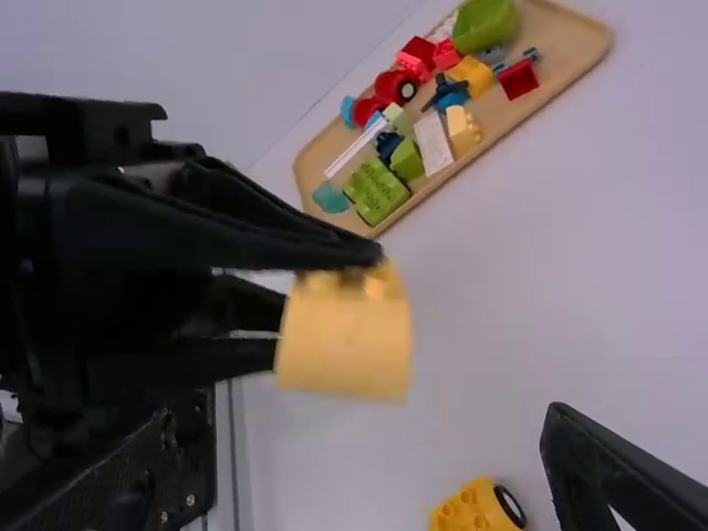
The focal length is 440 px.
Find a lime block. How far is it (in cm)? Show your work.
Pixel: (375, 190)
Opposite edges: (355, 209), (393, 173)
Span in the image = √((393 − 355)² + (209 − 173)²) = 52 px
Actual span ≈ 5.8 cm
Distance from the camera = focal length × actual span ÷ span in the image = 440 × 5.8 ÷ 52 = 49.1 cm
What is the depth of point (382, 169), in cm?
49.8
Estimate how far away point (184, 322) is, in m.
0.138
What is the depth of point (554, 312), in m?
0.326
